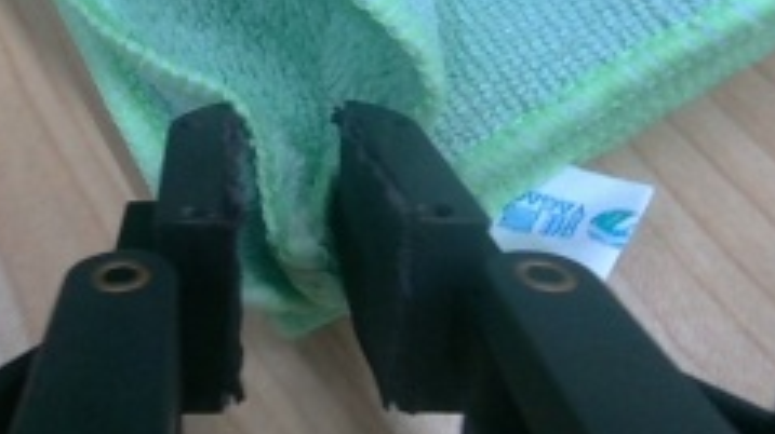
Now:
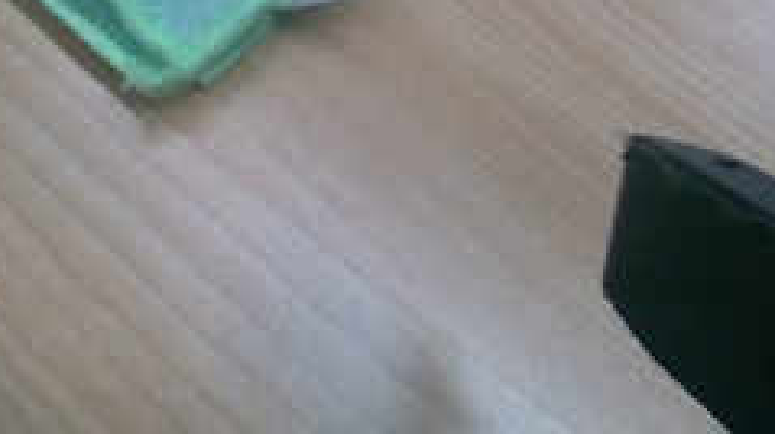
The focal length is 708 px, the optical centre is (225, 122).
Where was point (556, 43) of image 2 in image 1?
out of view
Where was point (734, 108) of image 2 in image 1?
out of view
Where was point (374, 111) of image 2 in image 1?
out of view
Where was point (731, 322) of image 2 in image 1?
on the gripper
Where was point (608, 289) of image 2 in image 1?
on the gripper
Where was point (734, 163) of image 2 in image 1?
on the gripper
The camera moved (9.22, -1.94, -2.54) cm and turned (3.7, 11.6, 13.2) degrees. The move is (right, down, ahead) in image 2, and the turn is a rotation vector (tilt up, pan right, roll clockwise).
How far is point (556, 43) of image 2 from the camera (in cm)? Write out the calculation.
In image 1: out of view, so can't triangulate
Depth ≈ 17.6 cm
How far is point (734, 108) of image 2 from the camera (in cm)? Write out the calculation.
In image 1: out of view, so can't triangulate
Depth ≈ 16.6 cm
